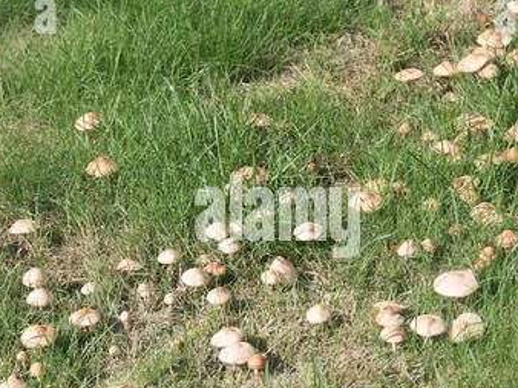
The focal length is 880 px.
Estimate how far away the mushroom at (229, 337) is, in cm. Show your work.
Edge pixels: (209, 342), (242, 331)
Actual size ≈ 13.5 cm
Apparent size = √((242 − 209)² + (342 − 331)²) = 35 px
Distance = focal length × actual size ÷ apparent size = 880 × 13.5 ÷ 35 = 339.4 cm
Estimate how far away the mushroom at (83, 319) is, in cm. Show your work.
Edge pixels: (69, 321), (99, 314)
Actual size ≈ 12.8 cm
Apparent size = √((99 − 69)² + (321 − 314)²) = 31 px
Distance = focal length × actual size ÷ apparent size = 880 × 12.8 ÷ 31 = 363.4 cm
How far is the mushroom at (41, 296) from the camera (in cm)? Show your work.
Edge pixels: (25, 297), (53, 297)
Actual size ≈ 11.5 cm
Apparent size = 53 − 25 = 28 px
Distance = focal length × actual size ÷ apparent size = 880 × 11.5 ÷ 28 = 361.4 cm
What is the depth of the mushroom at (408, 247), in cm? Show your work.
Edge pixels: (396, 249), (419, 249)
Actual size ≈ 9.9 cm
Apparent size = 419 − 396 = 23 px
Distance = focal length × actual size ÷ apparent size = 880 × 9.9 ÷ 23 = 378.8 cm
